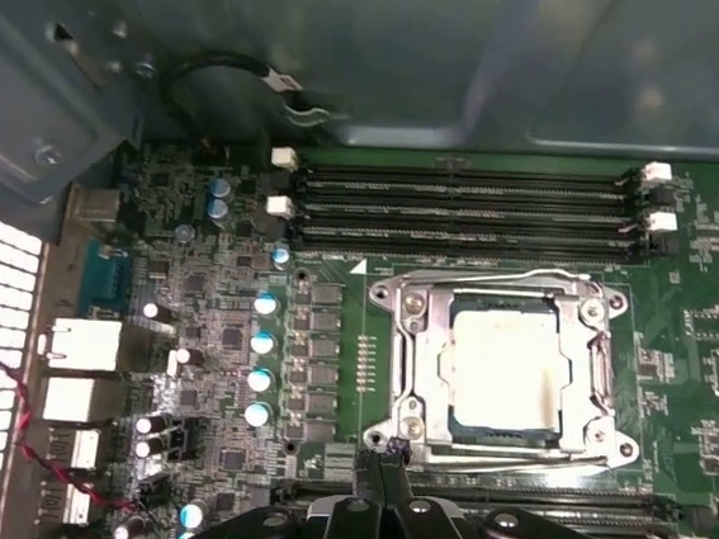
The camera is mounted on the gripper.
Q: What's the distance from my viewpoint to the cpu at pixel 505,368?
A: Maybe 190 millimeters.
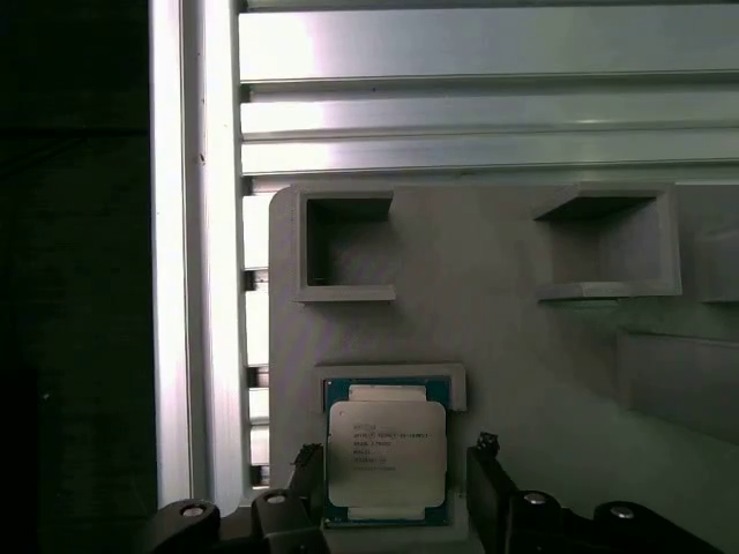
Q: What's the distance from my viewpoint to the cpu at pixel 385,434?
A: Maybe 166 millimeters.
